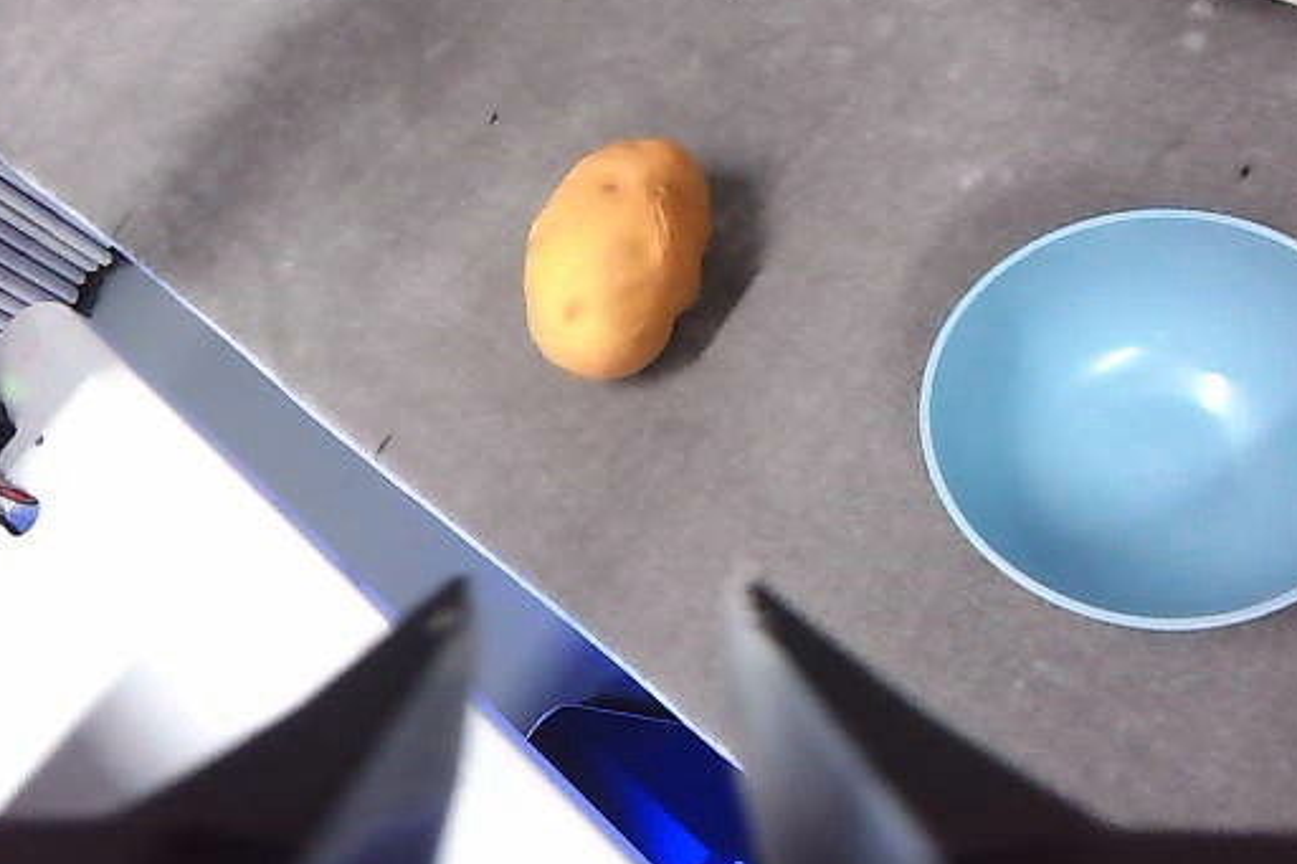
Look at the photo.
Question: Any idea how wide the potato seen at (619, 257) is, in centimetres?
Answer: 6.6 cm.

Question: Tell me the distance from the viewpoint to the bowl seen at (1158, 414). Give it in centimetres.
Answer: 36.1 cm.

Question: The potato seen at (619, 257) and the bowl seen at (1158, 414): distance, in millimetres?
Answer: 182 mm.

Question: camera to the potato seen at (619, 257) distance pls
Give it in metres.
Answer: 0.400 m.

